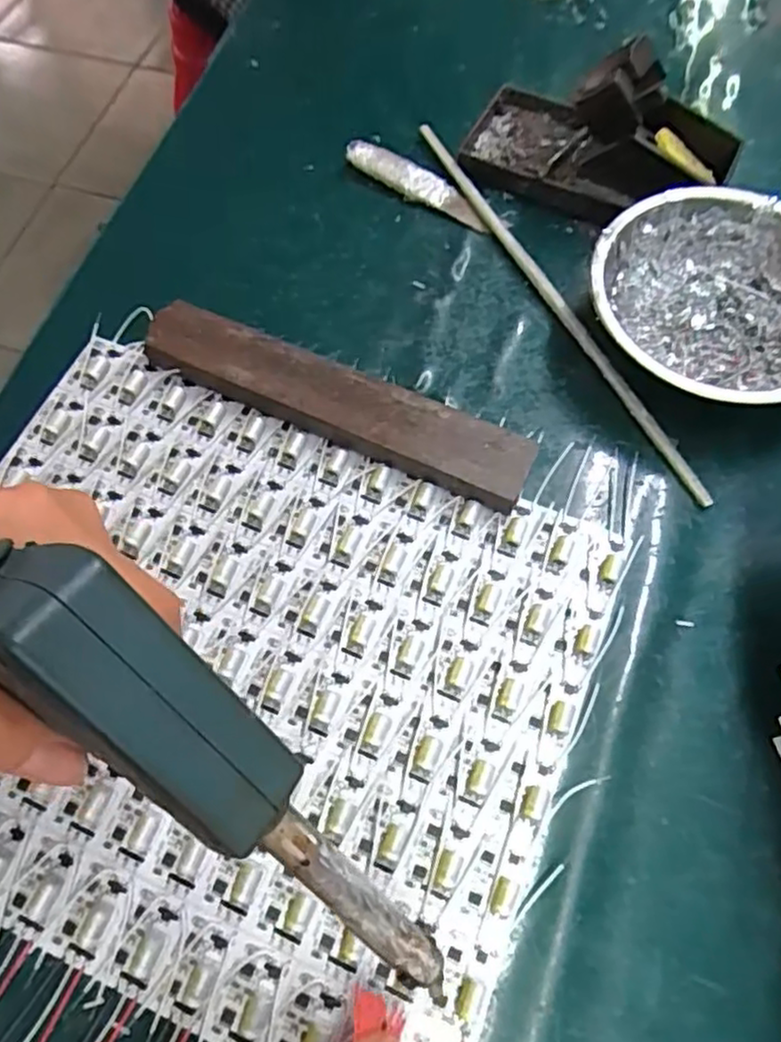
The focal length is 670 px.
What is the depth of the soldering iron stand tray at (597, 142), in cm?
36.8
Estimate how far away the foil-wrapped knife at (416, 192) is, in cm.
38.8
